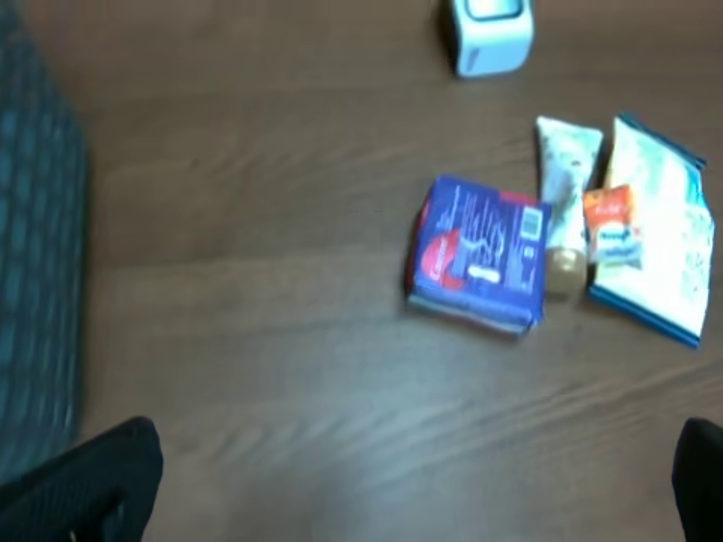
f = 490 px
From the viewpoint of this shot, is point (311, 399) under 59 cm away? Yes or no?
yes
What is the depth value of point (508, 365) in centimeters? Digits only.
45.8
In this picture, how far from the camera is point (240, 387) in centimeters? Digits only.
44.5
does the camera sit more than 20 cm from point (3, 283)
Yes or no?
yes
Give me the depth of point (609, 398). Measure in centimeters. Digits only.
44.8
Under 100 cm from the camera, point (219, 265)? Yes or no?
yes
